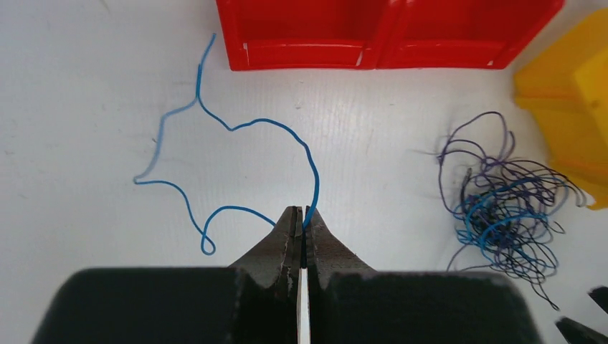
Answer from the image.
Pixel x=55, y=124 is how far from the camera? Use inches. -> Roughly 10.4 inches from the viewpoint.
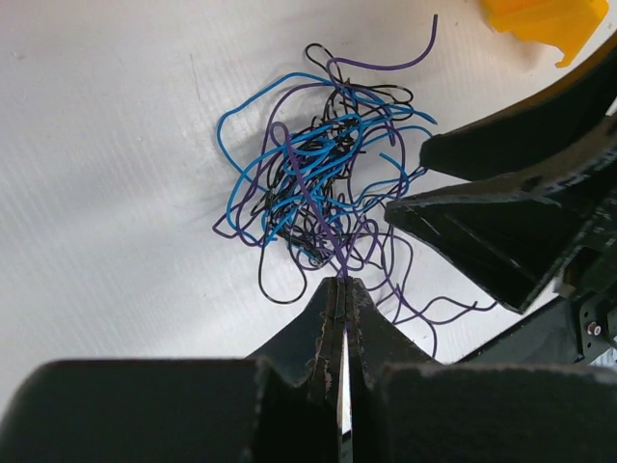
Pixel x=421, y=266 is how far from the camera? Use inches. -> Roughly 12.6 inches from the viewpoint.
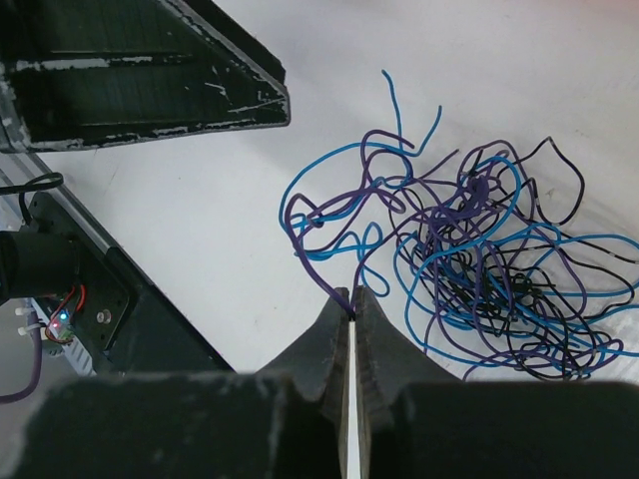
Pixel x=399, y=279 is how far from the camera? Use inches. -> Roughly 11.0 inches from the viewpoint.
